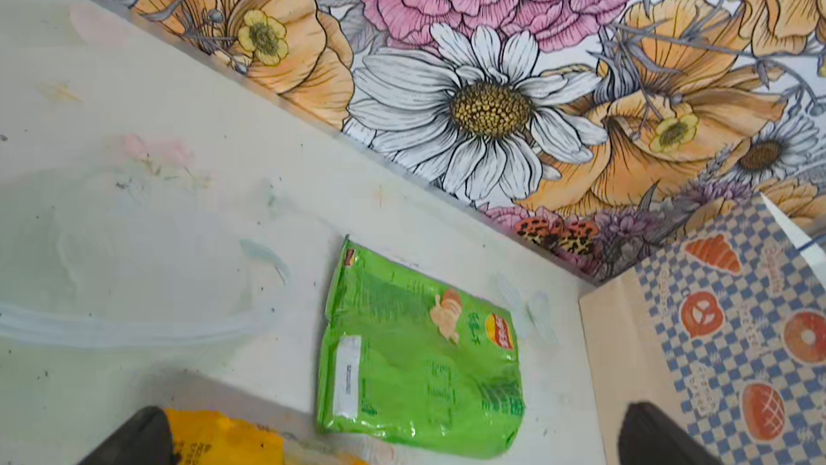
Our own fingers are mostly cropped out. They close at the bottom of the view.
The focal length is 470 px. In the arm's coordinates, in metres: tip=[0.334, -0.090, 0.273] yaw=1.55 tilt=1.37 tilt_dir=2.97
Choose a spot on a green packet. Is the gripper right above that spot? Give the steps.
Green packet: at (418, 349)
Going straight down, the gripper lands: below the image
Offset right in the image ≈ 0.190 m
Offset up in the image ≈ 0.180 m
Image right, in the arm's axes = (cos(yaw), sin(yaw)) = (cos(1.55), sin(1.55)) = (0.021, 1.000)
Image up, in the arm's axes = (-sin(yaw), cos(yaw)) = (-1.000, 0.021)
Move = offset right × image right + offset up × image up = 0.190 × (0.021, 1.000) + 0.180 × (-1.000, 0.021) = (-0.176, 0.194) m
New position = tip + move = (0.334, -0.090) + (-0.176, 0.194) = (0.158, 0.104) m
Distance to move = √((-0.176)² + 0.194²) = 0.262 m
Lined up (within 0.02 m)? 0.262 ≥ 0.02, so no
